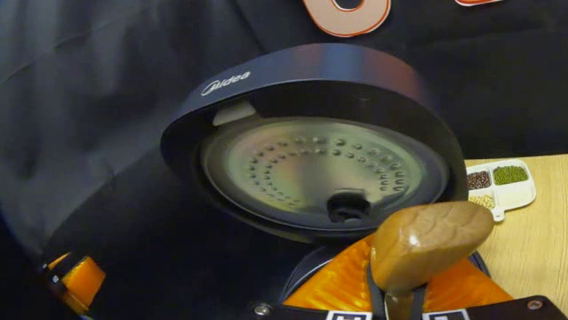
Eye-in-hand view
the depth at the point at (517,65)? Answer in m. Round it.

0.39 m from the camera.

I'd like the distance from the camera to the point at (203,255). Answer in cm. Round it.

89 cm or so.

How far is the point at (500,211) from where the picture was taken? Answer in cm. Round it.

39 cm from the camera.

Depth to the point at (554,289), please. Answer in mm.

It's 216 mm away.

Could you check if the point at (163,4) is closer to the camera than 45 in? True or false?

true

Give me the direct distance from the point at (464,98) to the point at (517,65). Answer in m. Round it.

The distance is about 0.16 m.

